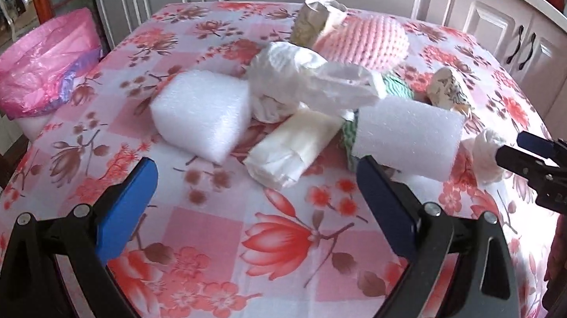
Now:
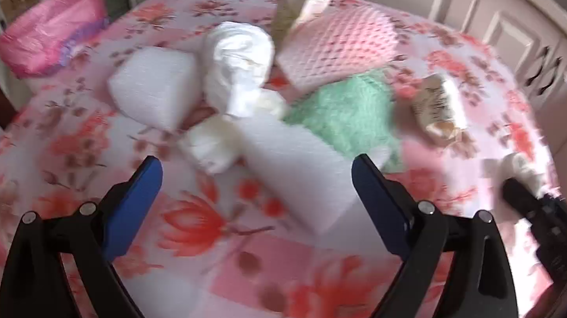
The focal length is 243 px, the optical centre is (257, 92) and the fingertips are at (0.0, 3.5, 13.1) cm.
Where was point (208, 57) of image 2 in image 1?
[264, 77]
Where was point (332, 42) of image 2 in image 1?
[363, 50]
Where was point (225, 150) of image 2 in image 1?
[295, 163]
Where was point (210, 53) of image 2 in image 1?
[270, 72]
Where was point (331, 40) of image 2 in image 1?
[362, 49]
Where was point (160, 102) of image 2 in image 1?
[218, 125]
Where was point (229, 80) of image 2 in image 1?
[292, 96]
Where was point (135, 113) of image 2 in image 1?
[185, 141]
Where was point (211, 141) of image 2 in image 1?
[281, 156]
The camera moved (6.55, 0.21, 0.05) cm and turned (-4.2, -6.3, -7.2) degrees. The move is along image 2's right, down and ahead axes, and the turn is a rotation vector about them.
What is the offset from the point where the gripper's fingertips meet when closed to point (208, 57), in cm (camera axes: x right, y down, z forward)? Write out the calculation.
In image 1: (264, 77)
Lens distortion: small
With the camera's turn undone = (264, 77) rotated by (4.2, 6.3, 7.2) degrees = (294, 62)
Parallax in x = 294 - 208 = 86 px
Pixels from centre = 294 - 257 = 37 px
Depth = (focal length · move right - pixels from centre · move ahead) / parallax = (243 · 6.55 - 37 · 0.05) / 86 = (1591.65 - 1.85) / 86 = 1589.8 / 86 = 18.5 cm
Right of the camera = (x - centre x) · depth / focal length = (208 - 257) · 18.5 / 243 = -3.7 cm
Down from the camera = (y - centre y) · depth / focal length = (57 - 92) · 18.5 / 243 = -2.7 cm
Offset = (right, down, depth) - fingertips = (-3.7, -2.7, 18.5) - (0.0, 3.5, 13.1) = (-3.7, -6.2, 5.4) cm
If I closed now, would that point be between the fingertips? no
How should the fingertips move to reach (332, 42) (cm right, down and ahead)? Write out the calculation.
In image 1: (363, 50)
Lens distortion: too large to triangulate
Depth ≈ 20.3 cm
Right of the camera ≈ 6.5 cm
Down from the camera ≈ -4.4 cm
Offset = (right, down, depth) - fingertips = (6.5, -4.4, 20.3) - (0.0, 3.5, 13.1) = (6.5, -7.9, 7.2) cm
If I closed now, would that point be between the fingertips? no
